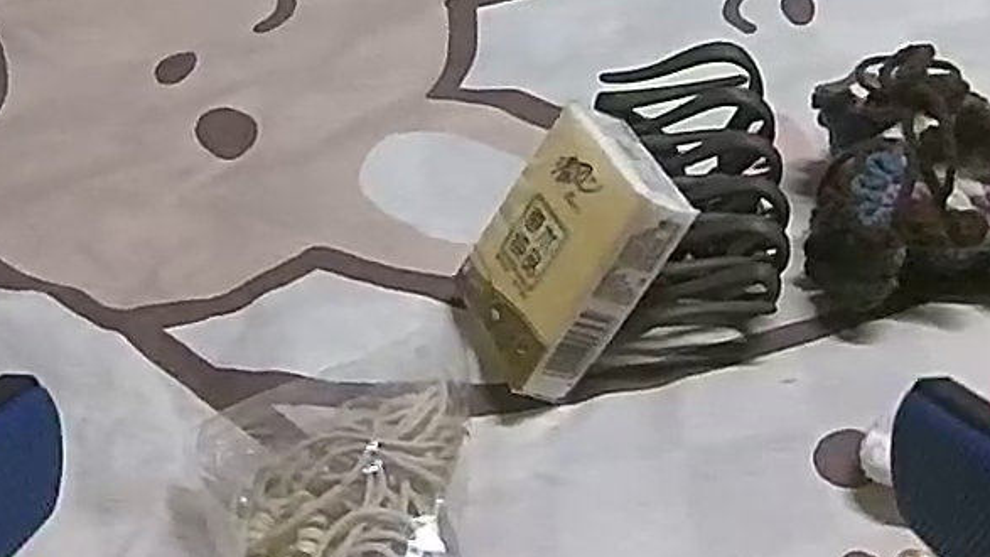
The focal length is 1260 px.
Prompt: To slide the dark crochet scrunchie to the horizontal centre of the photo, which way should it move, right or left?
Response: left

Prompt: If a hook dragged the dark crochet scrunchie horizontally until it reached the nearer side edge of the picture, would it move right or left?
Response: right

